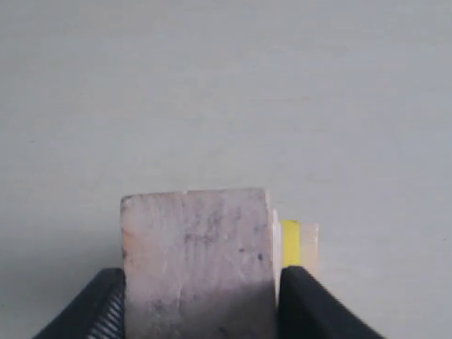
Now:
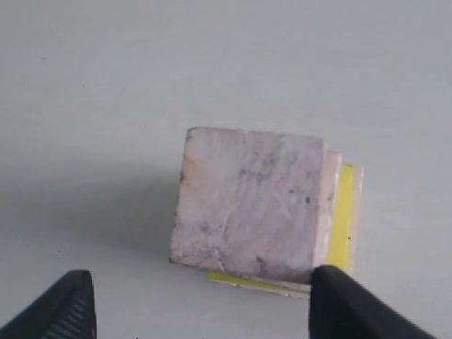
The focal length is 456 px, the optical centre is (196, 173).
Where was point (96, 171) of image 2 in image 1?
[85, 243]
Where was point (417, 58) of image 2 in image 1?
[364, 127]
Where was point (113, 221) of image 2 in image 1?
hidden
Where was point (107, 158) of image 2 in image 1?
[94, 231]
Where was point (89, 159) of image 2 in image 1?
[78, 233]
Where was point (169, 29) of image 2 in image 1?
[147, 112]
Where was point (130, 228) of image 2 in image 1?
hidden
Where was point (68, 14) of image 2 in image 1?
[58, 104]
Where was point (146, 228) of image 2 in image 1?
hidden
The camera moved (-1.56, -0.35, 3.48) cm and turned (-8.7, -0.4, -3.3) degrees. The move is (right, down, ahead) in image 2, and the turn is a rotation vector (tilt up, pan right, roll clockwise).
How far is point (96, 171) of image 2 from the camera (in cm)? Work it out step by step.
Match in image 1: (85, 243)
Lens distortion: small
With the camera's turn undone = (85, 243) rotated by (8.7, 0.4, 3.3) degrees = (88, 167)
Parallax in x = 88 - 96 = -8 px, too small to triangulate
Depth by eye ≈ 38.6 cm
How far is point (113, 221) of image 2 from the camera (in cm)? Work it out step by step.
Match in image 1: hidden, so can't triangulate
Depth by eye ≈ 37.5 cm
